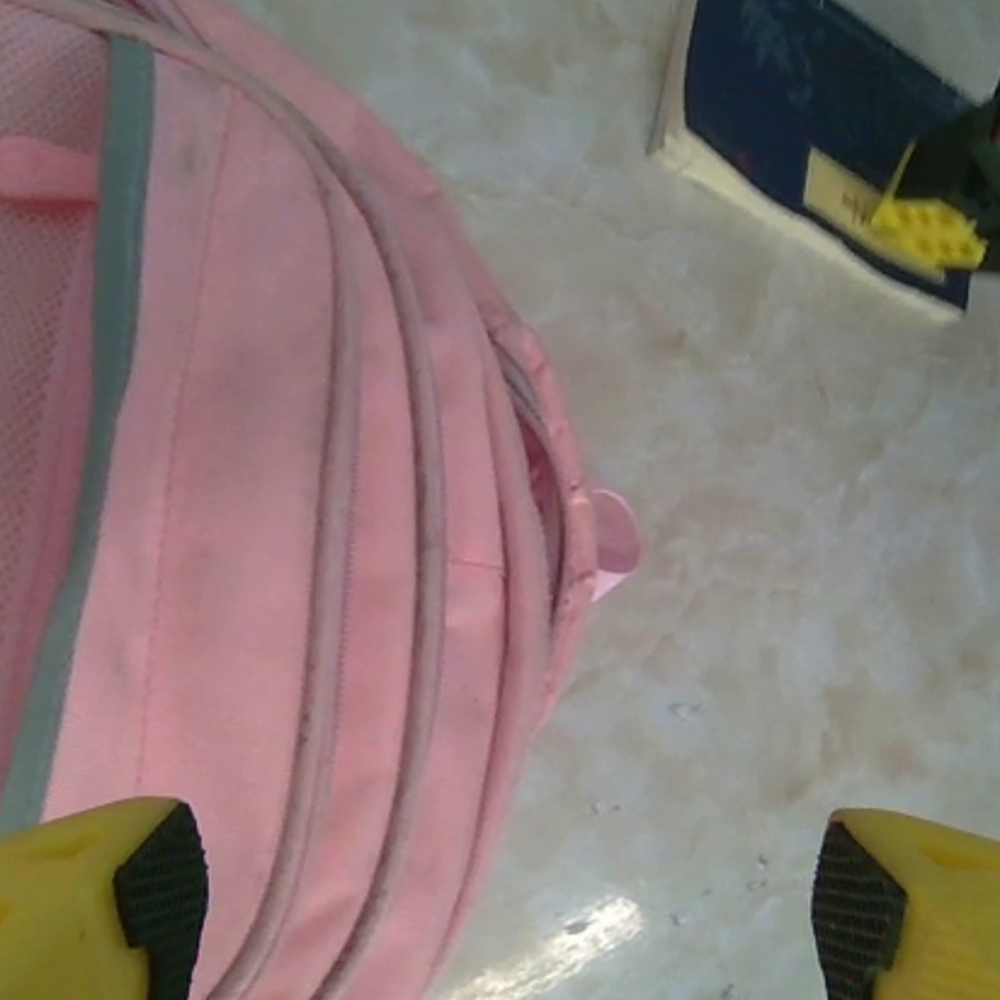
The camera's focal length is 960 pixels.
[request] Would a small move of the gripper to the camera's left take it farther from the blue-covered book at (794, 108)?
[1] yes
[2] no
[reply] 1
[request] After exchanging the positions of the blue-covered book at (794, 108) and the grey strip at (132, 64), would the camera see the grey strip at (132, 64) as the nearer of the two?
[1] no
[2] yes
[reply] 1
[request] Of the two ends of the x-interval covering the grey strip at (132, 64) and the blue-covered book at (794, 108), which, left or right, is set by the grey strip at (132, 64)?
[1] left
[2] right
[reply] 1
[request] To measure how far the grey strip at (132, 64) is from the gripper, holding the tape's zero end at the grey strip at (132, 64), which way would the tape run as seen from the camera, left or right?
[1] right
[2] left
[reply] 1
